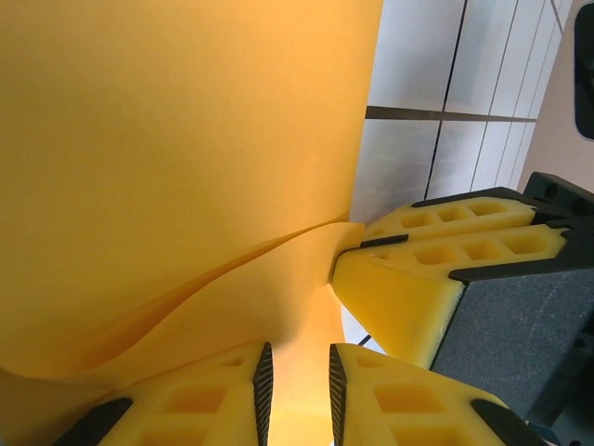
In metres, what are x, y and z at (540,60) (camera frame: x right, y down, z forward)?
(0.244, -0.163, 0.361)

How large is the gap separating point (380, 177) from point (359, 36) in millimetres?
52

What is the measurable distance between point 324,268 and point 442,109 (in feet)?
0.343

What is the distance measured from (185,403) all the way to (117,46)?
0.062 m

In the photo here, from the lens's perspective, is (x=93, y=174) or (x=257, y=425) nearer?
(x=93, y=174)

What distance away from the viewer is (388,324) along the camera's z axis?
107mm

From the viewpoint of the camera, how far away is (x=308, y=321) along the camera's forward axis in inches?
4.51

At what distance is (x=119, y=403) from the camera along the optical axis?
0.205 ft

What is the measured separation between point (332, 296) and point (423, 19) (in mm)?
102

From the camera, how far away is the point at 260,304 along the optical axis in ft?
0.307

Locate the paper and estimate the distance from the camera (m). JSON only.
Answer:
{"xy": [186, 139], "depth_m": 0.065}

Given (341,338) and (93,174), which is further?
(341,338)

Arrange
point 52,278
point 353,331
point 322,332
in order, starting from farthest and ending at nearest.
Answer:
point 353,331 > point 322,332 > point 52,278

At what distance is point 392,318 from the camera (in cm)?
10.5

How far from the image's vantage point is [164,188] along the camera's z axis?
6.4 cm

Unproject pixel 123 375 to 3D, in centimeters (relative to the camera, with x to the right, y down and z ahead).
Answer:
(-3.2, 2.8, 6.7)

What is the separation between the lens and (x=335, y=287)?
0.120m

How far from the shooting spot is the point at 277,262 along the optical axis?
9.4 cm
